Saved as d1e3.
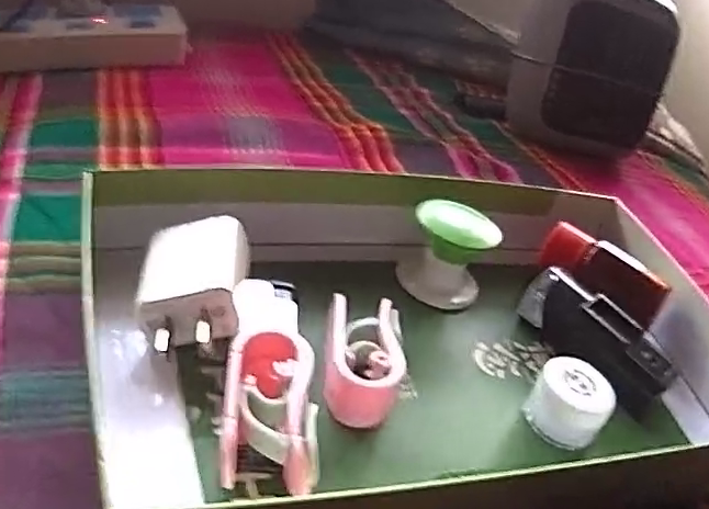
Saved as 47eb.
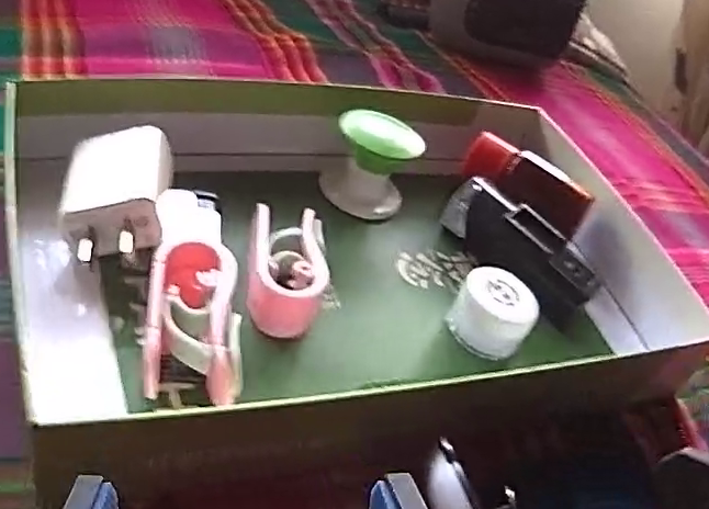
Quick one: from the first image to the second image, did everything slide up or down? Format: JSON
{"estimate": "up"}
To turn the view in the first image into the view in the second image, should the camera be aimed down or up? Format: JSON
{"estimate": "down"}
